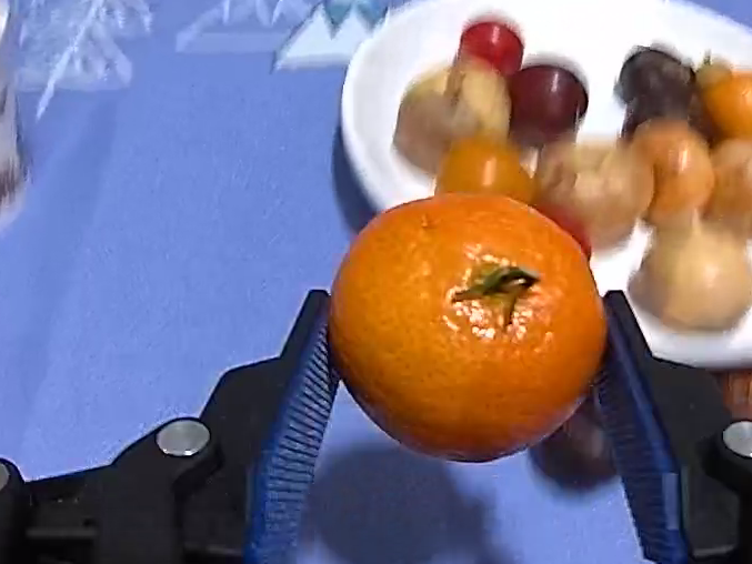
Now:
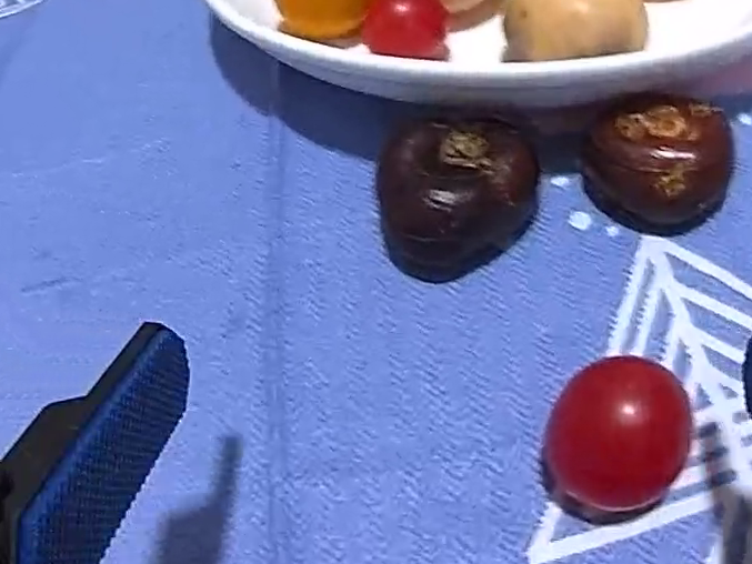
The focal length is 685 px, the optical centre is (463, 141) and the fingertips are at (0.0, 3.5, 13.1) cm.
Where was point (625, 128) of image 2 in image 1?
[733, 388]
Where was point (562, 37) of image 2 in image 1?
[697, 306]
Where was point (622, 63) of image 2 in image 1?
[741, 342]
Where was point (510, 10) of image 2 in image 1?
[653, 267]
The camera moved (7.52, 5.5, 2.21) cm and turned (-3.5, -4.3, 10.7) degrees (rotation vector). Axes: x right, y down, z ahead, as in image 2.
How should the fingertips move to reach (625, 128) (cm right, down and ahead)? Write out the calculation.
Same point in image 1: (733, 388)
Lens distortion: too large to triangulate
Depth by eye ~ 18.2 cm
Right of the camera = (x - centre x) * depth / focal length = (625 - 463) * 18.2 / 685 = 4.3 cm
Down from the camera = (y - centre y) * depth / focal length = (128 - 141) * 18.2 / 685 = -0.3 cm
From the fingertips = (right, down, depth) - fingertips = (4.3, -0.3, 18.2) - (0.0, 3.5, 13.1) = (4.3, -3.8, 5.1) cm
Is that point where the fingertips would close? no
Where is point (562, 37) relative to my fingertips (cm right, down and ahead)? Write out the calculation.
Same point in image 1: (697, 306)
Lens distortion: too large to triangulate
Depth by eye ~ 19.3 cm
Right of the camera = (x - centre x) * depth / focal length = (562 - 463) * 19.3 / 685 = 2.8 cm
Down from the camera = (y - centre y) * depth / focal length = (37 - 141) * 19.3 / 685 = -2.9 cm
From the fingertips = (right, down, depth) - fingertips = (2.8, -2.9, 19.3) - (0.0, 3.5, 13.1) = (2.8, -6.4, 6.2) cm
Is that point where the fingertips would close? no
